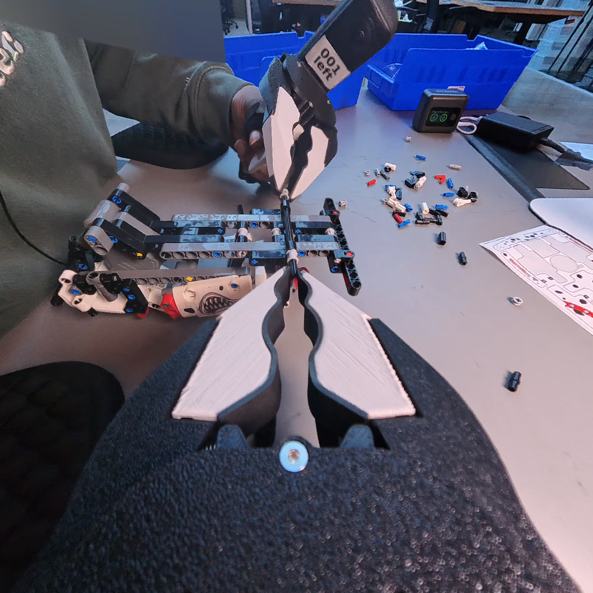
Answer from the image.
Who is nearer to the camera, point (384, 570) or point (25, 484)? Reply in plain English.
Point (384, 570), I think.
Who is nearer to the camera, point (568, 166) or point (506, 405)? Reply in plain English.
Point (506, 405), I think.
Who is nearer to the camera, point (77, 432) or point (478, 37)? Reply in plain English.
Point (77, 432), I think.
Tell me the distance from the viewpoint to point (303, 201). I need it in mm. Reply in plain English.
327 mm, roughly.
